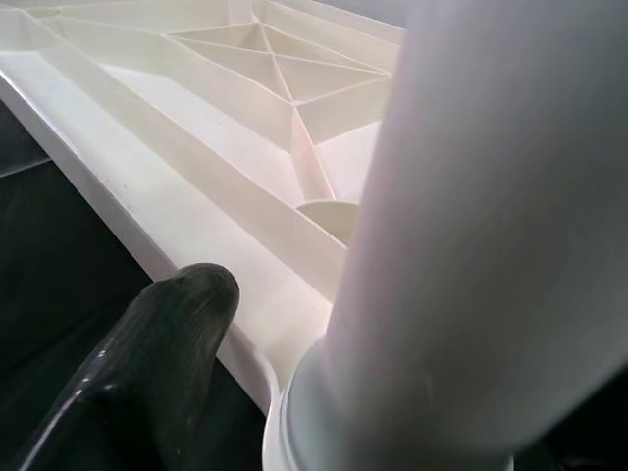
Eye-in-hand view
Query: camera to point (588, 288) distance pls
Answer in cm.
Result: Its depth is about 7.3 centimeters.
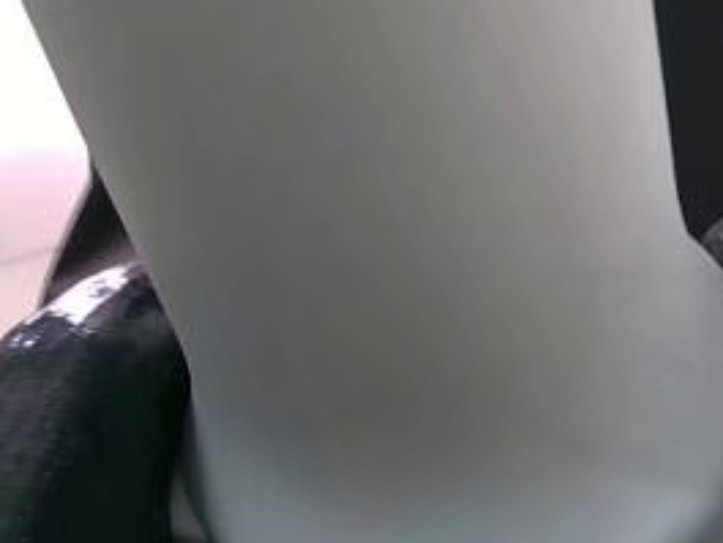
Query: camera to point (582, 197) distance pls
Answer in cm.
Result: Its depth is about 6.4 centimeters.
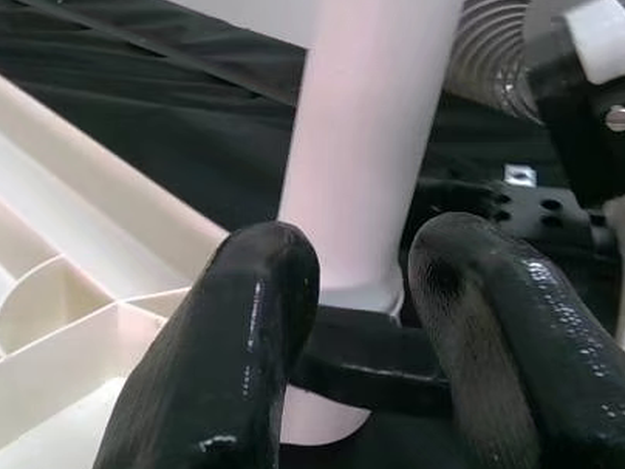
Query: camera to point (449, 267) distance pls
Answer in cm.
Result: Its depth is about 8.6 centimeters.
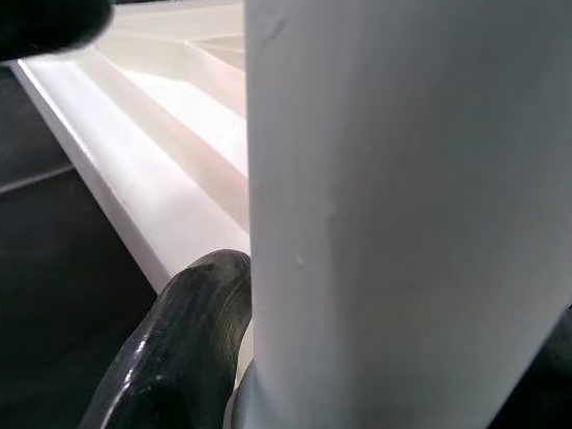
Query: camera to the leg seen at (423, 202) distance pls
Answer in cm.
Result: Its depth is about 4.8 centimeters.
